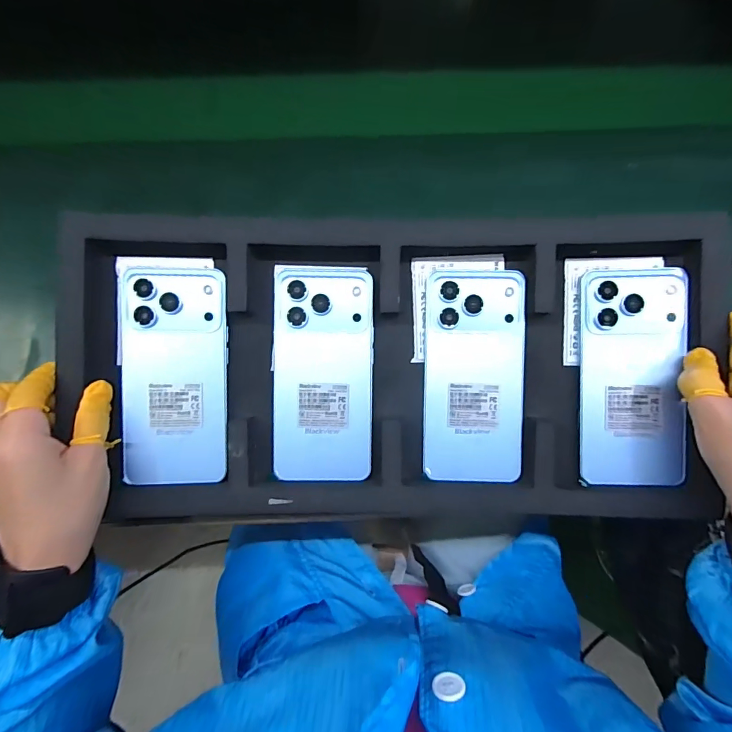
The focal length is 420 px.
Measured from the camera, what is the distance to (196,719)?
0.819 ft

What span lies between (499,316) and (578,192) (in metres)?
0.209

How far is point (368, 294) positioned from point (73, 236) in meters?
0.213

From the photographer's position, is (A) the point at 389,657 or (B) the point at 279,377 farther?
(B) the point at 279,377

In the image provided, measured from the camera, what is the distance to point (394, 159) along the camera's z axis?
0.477m

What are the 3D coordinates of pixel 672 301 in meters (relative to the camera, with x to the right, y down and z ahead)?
(0.227, -0.048, 0.308)

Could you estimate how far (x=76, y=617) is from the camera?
0.280 metres

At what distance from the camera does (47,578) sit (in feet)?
0.879

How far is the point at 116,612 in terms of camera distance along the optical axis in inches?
33.60

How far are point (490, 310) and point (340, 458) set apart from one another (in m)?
0.163

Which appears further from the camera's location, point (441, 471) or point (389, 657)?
point (441, 471)

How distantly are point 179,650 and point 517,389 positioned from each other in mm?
955

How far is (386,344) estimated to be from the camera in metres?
0.337

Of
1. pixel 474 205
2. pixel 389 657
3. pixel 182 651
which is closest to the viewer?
pixel 389 657

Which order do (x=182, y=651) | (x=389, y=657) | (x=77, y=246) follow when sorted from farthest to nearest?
(x=182, y=651), (x=77, y=246), (x=389, y=657)

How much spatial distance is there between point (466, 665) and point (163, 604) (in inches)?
33.76

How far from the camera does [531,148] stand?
1.547 ft

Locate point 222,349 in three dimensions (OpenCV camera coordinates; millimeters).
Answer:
(-110, -13, 331)

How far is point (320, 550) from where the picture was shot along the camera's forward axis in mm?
473

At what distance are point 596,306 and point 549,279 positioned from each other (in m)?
0.042

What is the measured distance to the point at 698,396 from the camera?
27.2 cm

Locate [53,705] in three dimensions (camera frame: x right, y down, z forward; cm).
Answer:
(-20.1, 21.9, 28.0)
